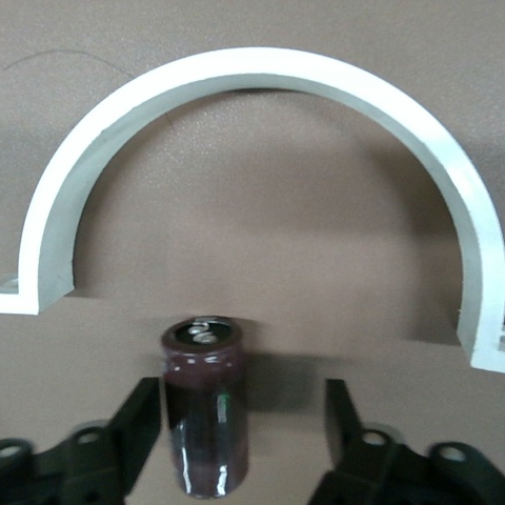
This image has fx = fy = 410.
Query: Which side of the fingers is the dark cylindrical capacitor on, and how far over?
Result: left: 0.4 inches
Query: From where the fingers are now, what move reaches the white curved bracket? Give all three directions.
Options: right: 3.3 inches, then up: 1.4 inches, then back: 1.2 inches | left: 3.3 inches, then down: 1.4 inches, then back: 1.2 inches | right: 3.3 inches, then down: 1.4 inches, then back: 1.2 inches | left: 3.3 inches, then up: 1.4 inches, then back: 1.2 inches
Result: right: 3.3 inches, then up: 1.4 inches, then back: 1.2 inches
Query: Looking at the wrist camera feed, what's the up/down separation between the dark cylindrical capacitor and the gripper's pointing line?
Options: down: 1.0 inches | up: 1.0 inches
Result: up: 1.0 inches
